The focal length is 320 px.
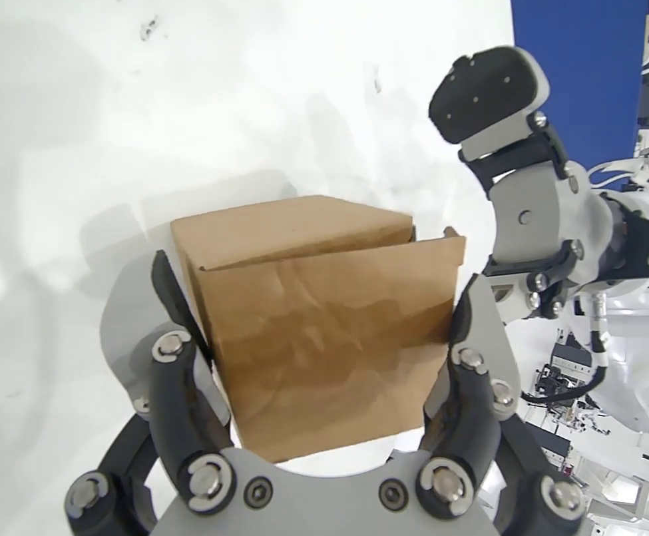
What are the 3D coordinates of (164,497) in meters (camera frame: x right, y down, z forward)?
(-0.097, 0.138, 0.183)

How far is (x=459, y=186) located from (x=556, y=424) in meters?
7.185

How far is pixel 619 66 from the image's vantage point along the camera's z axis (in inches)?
27.71

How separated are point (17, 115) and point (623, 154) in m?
1.218

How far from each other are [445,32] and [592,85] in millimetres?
780

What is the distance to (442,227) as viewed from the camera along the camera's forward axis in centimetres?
35.9

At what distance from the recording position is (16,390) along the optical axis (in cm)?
12.0

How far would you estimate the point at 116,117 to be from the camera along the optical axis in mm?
128

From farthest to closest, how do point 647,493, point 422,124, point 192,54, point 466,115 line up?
point 647,493 > point 422,124 > point 466,115 > point 192,54

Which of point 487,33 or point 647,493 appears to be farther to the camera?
point 647,493

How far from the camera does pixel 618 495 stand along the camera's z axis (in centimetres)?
514.5

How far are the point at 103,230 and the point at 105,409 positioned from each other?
8.5cm

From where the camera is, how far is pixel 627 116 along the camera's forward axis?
0.768m

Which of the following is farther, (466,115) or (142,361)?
(466,115)

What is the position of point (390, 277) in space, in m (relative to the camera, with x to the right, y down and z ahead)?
(0.020, 0.003, 0.098)

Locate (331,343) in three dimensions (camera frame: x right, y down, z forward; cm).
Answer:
(0.2, 2.4, 10.1)

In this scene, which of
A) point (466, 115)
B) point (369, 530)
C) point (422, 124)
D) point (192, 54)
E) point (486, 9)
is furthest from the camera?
point (486, 9)

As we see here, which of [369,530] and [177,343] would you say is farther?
[177,343]

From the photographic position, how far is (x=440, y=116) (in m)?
0.187

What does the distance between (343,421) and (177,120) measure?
148mm

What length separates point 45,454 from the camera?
0.429 feet

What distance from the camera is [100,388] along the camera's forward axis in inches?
5.64

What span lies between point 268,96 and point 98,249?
118 millimetres
